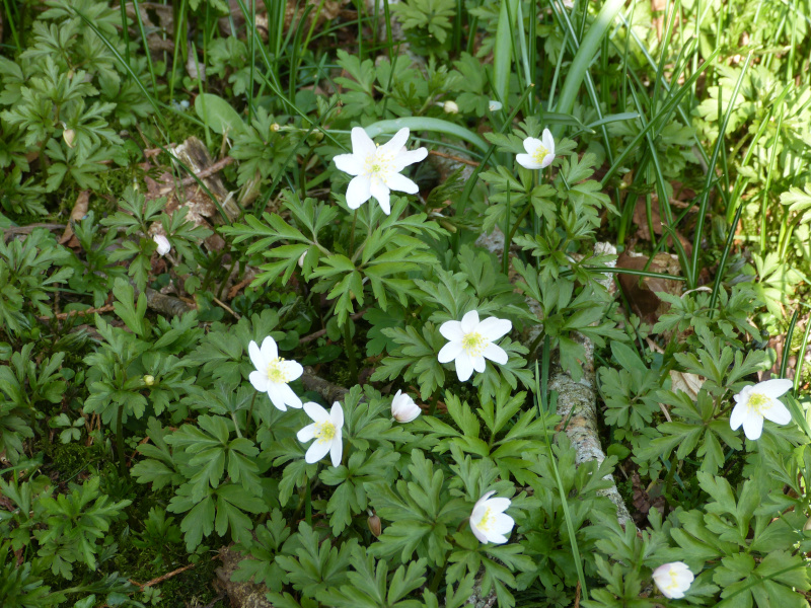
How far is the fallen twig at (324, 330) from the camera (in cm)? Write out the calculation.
Opposite edges: (299, 342), (366, 311)
True span ≈ 3.7 cm
Span in pixels = √((366 − 299)² + (342 − 311)²) = 74 px
Focal length ≈ 2560 px
Distance = focal length × true span ÷ span in pixels = 2560 × 3.7 ÷ 74 = 128.0 cm
